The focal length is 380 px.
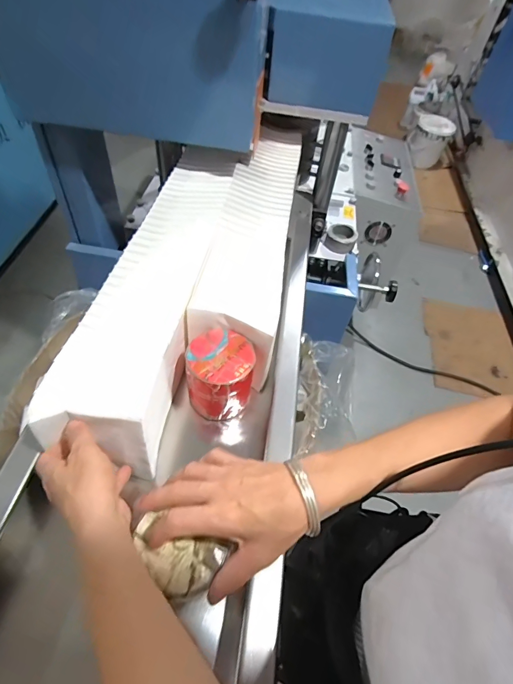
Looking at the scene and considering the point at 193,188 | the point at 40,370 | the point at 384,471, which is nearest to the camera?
the point at 384,471

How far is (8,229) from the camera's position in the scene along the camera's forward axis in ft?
5.232

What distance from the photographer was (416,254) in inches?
82.66

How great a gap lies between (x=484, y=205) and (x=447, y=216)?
0.219 m

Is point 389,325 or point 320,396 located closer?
point 320,396

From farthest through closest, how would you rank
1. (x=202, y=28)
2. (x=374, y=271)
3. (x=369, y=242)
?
(x=369, y=242), (x=374, y=271), (x=202, y=28)

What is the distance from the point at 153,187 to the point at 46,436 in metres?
0.857

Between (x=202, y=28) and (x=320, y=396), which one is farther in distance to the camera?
(x=320, y=396)

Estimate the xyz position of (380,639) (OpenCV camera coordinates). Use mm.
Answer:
(79, 190, 243)

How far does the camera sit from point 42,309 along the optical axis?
1.750m

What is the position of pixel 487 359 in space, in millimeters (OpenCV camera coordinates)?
(1001, 76, 1650)

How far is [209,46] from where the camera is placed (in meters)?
0.519

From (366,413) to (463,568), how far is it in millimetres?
1195

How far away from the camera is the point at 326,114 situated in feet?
2.276

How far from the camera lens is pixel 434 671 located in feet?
0.629

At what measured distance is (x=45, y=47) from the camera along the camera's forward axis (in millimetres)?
533

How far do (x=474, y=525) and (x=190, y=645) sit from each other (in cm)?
22.1

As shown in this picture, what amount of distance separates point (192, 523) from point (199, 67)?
0.589 metres

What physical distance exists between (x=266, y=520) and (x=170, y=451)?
0.340m

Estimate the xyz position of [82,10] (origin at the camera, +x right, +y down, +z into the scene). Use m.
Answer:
(-0.232, -0.442, 0.508)

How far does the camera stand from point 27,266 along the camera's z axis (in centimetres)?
169.3

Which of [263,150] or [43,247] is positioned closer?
[263,150]

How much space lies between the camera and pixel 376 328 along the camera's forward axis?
165.8 cm
